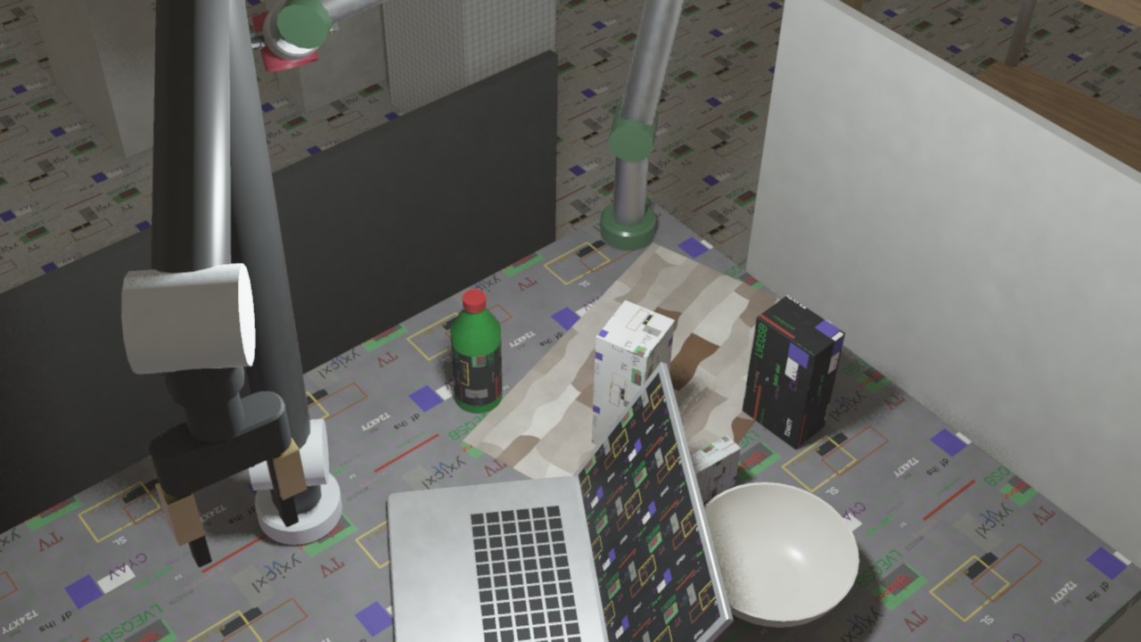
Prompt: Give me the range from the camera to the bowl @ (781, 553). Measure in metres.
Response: 1.68 metres

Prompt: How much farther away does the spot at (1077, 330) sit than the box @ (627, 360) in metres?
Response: 0.31 metres

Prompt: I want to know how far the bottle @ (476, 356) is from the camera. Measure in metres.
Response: 1.76 metres

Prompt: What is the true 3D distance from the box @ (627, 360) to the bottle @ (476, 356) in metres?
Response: 0.21 metres

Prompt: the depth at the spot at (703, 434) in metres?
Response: 1.82 metres

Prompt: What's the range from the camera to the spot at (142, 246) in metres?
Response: 1.88 metres

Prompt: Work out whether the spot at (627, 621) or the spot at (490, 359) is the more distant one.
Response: the spot at (490, 359)

